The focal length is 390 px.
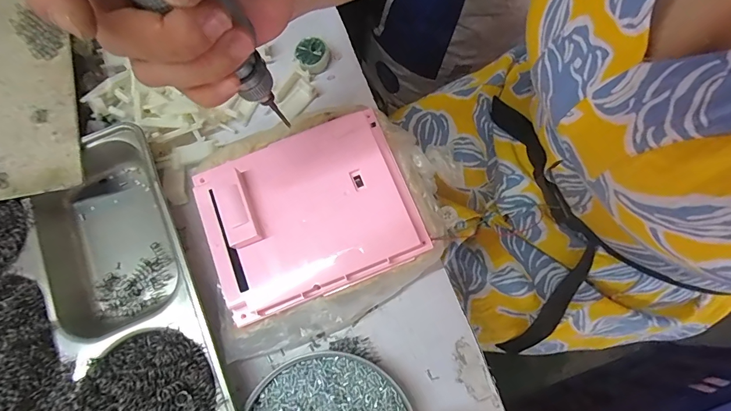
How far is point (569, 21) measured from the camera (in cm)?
23.4

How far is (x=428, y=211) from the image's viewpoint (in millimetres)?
322

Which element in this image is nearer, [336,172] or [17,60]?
[336,172]

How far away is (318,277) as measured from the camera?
29.3 centimetres

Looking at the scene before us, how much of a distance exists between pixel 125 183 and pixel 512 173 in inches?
14.83

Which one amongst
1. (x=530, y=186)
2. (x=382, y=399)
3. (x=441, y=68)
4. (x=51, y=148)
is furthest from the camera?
(x=441, y=68)

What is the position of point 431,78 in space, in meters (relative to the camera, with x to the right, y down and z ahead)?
(0.131, -0.252, 0.781)

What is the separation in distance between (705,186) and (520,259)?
23.0cm

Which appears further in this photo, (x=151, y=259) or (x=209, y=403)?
(x=151, y=259)

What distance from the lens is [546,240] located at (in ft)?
1.284

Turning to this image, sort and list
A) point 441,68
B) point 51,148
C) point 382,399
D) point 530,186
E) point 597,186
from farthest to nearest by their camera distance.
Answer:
1. point 441,68
2. point 530,186
3. point 51,148
4. point 382,399
5. point 597,186

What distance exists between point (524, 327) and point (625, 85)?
11.11 inches

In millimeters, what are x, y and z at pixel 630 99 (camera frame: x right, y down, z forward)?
(144, -57, 213)

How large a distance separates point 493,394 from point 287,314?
0.579ft

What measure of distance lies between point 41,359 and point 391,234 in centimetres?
27.4

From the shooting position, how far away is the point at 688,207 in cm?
20.6

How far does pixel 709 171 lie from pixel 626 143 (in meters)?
0.041

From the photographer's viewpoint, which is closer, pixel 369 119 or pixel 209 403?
pixel 209 403

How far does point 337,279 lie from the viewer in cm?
29.6

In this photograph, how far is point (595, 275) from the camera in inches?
15.21

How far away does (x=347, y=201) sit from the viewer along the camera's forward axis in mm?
306

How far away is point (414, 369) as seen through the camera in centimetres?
32.2

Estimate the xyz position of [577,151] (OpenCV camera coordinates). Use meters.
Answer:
(0.140, -0.036, 0.261)
